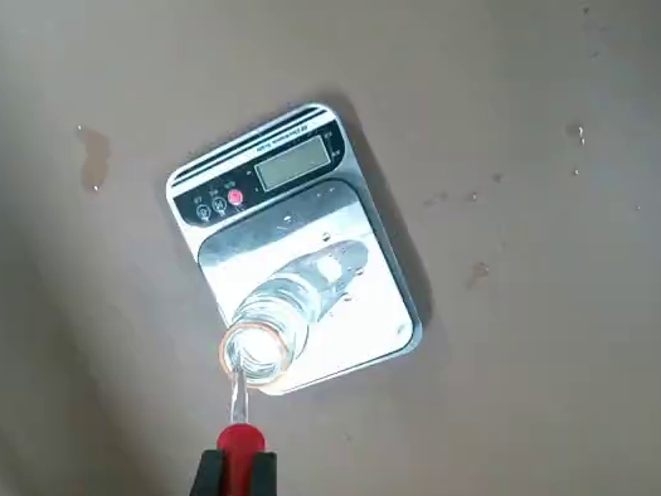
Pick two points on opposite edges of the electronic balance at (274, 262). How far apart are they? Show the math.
Real span ≈ 14.1 cm
Edges: (211, 289), (379, 219)
Apparent span = √((379 - 211)² + (289 - 219)²) = 182 px
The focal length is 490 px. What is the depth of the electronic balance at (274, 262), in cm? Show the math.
Depth = focal length × real span / apparent span = 490 × 14.1 / 182 = 38.0 cm
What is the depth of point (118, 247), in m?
0.433
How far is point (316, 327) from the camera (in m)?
0.389
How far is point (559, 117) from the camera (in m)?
0.339
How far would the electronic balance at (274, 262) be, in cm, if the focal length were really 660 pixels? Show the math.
Depth = focal length × real span / apparent span = 660 × 14.1 / 182 = 51.1 cm
